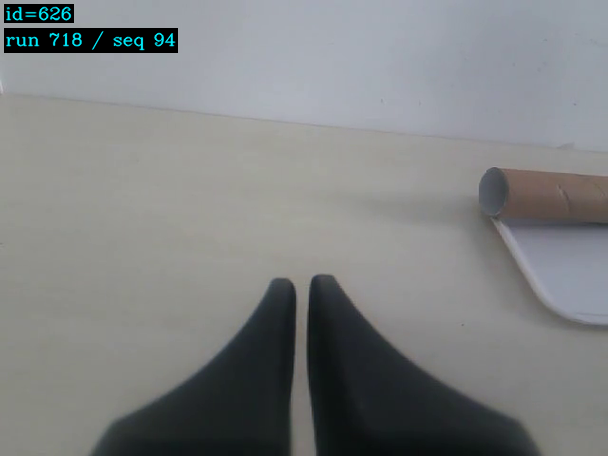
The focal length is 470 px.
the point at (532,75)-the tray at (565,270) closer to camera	tray at (565,270)
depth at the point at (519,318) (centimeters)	37.8
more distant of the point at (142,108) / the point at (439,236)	point at (142,108)
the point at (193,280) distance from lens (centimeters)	38.4
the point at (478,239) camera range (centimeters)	46.7
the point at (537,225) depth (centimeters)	49.3
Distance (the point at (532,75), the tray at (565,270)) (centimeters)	30.5
